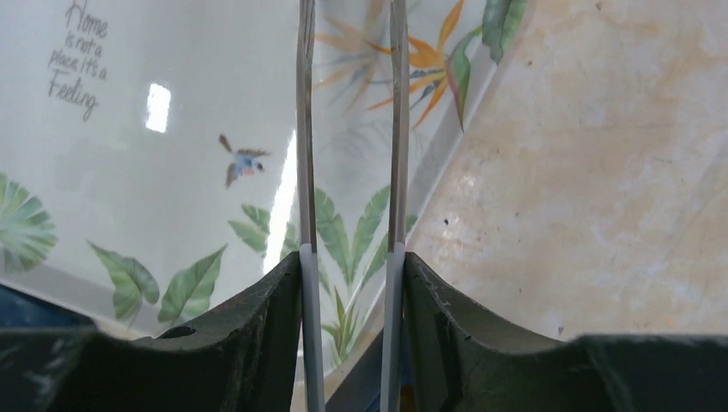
| the leaf-printed tray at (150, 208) offset from the fingertips along pointing direction | 7.0 centimetres. |
| left or right from the gripper to the leaf-printed tray | Left. |
